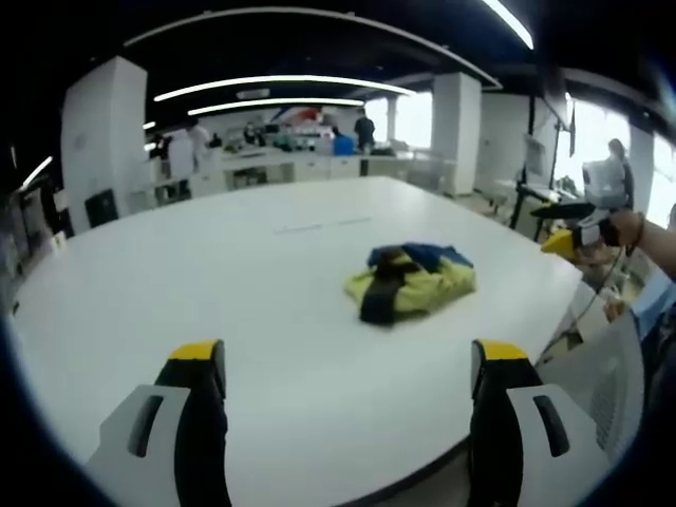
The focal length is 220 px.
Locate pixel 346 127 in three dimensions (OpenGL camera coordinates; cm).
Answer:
(1.3, 328.2, -538.5)

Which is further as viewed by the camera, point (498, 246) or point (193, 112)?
point (193, 112)

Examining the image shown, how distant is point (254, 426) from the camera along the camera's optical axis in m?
0.167

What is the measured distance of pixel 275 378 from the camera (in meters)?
0.225

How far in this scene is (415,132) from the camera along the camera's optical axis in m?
4.711

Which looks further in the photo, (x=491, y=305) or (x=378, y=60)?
(x=378, y=60)

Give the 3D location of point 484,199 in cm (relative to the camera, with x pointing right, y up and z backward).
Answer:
(270.8, 100.7, -375.5)

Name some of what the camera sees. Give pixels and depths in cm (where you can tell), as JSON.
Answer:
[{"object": "mesh chair", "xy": [596, 376]}, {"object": "big white table", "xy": [212, 275], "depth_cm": 39.7}, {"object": "crumpled garment", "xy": [410, 280], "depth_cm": 33.5}]

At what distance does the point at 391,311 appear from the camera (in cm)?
30.2

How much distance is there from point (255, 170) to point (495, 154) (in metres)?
5.002

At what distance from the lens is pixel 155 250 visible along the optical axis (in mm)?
467

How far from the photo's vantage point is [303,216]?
68.3cm

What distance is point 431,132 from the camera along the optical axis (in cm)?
404.5

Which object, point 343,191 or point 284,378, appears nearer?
point 284,378

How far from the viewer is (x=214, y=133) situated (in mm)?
4632

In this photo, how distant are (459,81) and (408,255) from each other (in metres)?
4.521

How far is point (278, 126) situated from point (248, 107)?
1073 millimetres

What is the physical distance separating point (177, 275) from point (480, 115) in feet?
16.556
